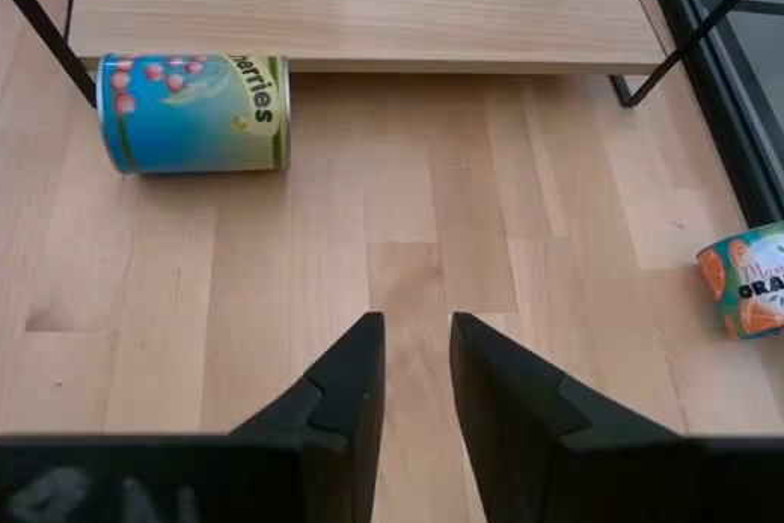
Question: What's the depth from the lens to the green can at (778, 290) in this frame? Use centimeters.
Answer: Depth: 28.1 cm.

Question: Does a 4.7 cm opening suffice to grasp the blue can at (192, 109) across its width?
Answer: no

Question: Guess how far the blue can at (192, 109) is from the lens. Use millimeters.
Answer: The camera is 261 mm from the blue can at (192, 109).

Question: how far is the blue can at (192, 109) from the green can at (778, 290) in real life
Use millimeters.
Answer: approx 344 mm

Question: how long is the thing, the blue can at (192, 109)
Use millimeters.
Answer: It comes to about 97 mm.

